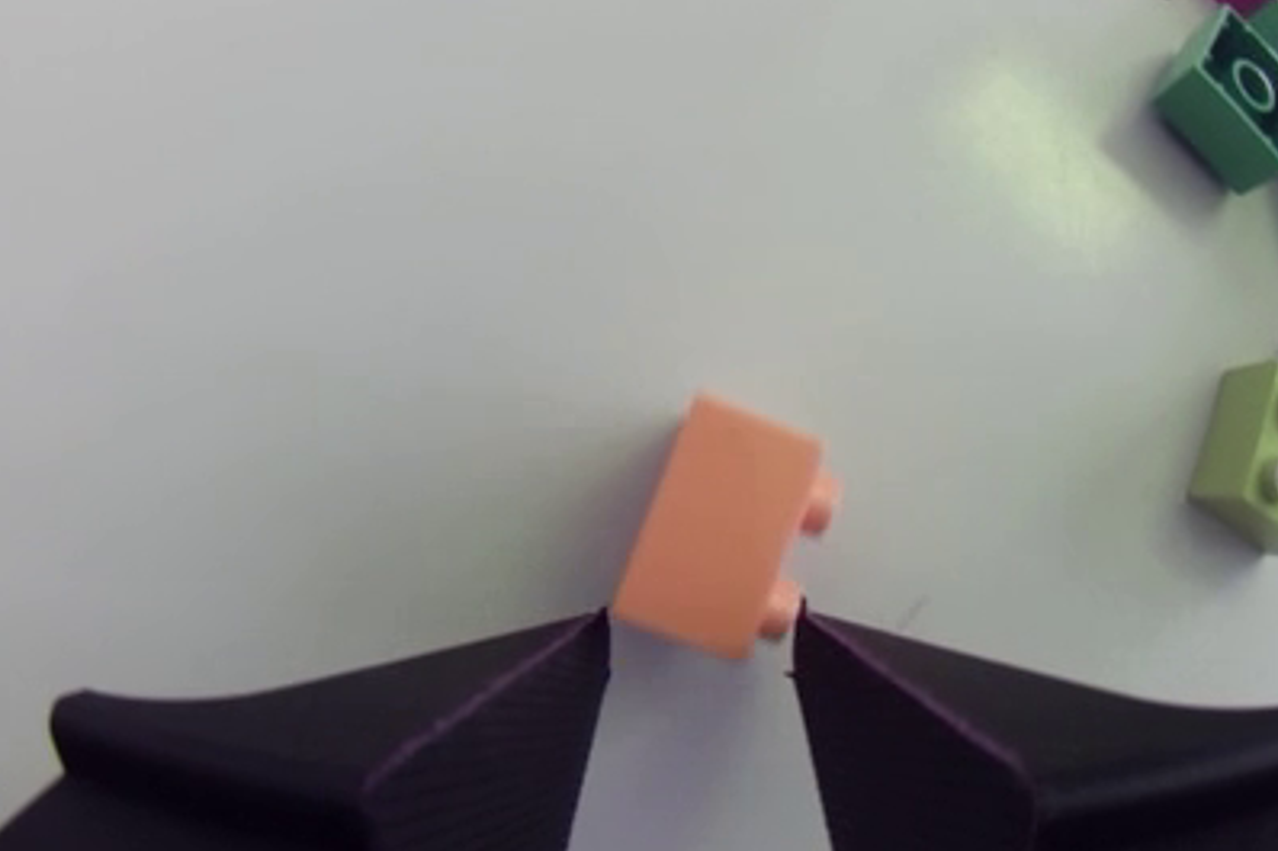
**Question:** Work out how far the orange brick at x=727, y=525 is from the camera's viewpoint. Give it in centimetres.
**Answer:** Around 9.4 centimetres.

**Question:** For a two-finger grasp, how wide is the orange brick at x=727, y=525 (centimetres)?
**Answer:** Looks like 1.9 centimetres.

